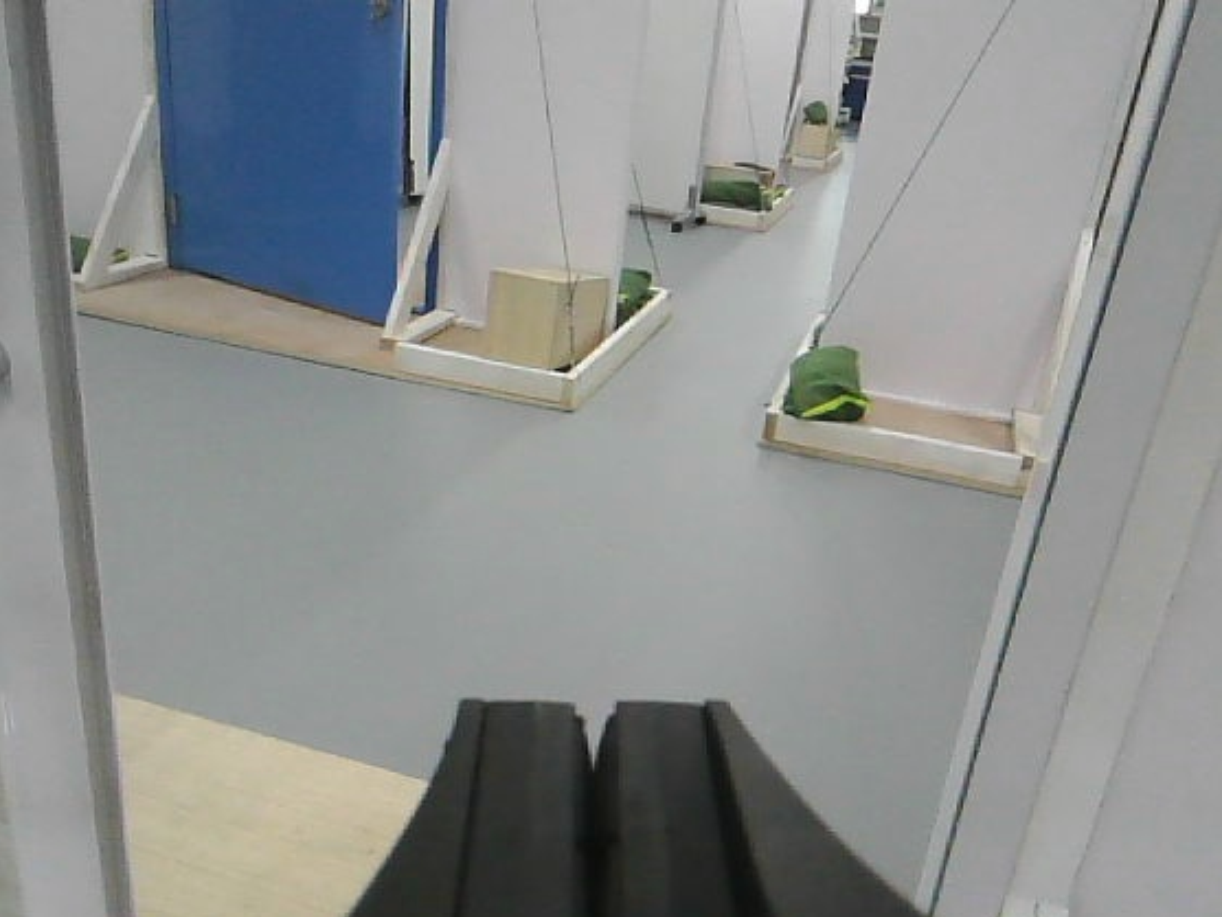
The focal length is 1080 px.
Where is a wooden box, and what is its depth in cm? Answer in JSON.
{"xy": [529, 319], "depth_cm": 300.7}
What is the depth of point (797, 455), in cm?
276.6
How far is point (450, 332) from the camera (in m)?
3.42
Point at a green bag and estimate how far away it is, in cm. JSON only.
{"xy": [826, 389], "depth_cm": 277.7}
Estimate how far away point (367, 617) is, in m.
1.88
